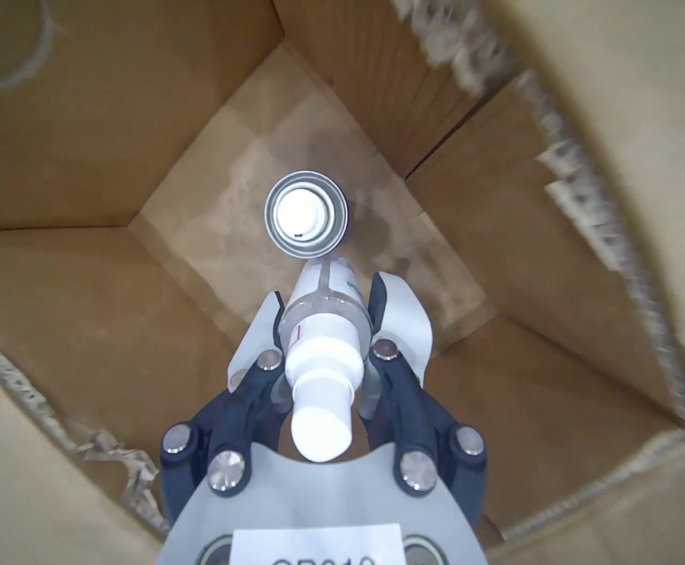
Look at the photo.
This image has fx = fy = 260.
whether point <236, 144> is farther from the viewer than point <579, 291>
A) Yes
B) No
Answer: A) Yes
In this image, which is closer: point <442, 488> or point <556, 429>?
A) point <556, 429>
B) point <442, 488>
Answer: B) point <442, 488>
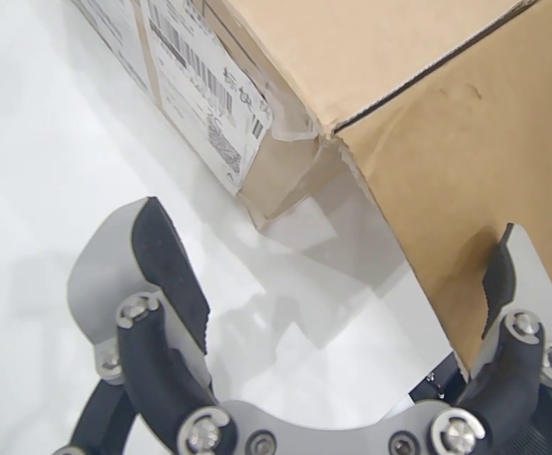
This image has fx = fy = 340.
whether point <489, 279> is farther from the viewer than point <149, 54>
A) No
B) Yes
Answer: A) No
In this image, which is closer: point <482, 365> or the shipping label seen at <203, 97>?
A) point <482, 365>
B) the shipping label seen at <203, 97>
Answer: A) point <482, 365>
